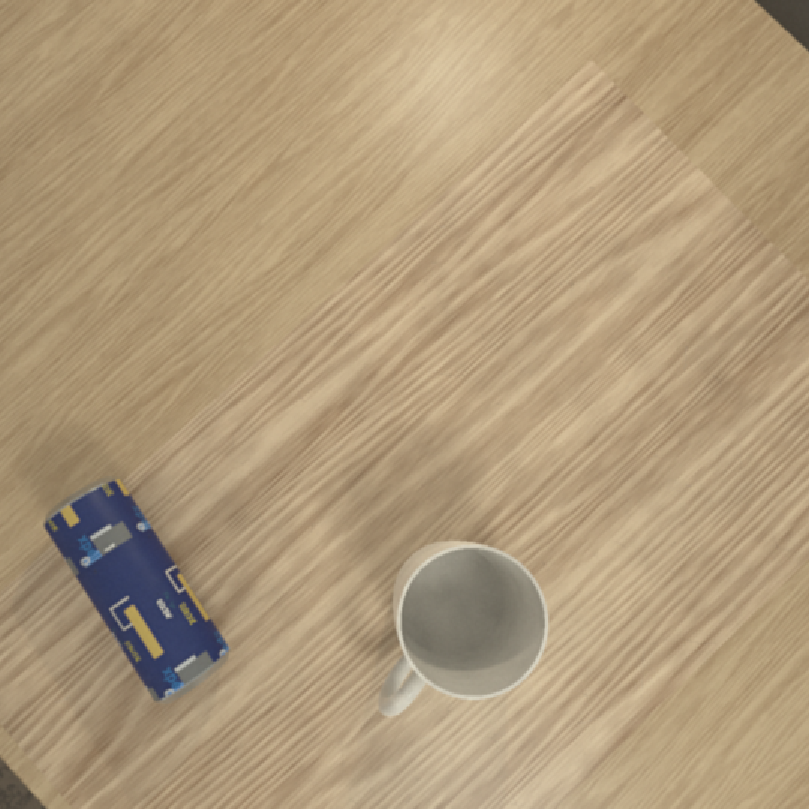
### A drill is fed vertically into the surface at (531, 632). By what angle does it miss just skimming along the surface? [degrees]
2

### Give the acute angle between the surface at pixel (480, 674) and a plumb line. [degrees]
3

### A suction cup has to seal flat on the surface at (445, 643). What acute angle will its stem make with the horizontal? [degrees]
90

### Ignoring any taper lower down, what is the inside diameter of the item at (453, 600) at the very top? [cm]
7.8

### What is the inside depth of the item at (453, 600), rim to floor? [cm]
8.3

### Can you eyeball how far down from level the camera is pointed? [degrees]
82

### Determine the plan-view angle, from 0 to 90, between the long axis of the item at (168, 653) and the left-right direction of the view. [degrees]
56

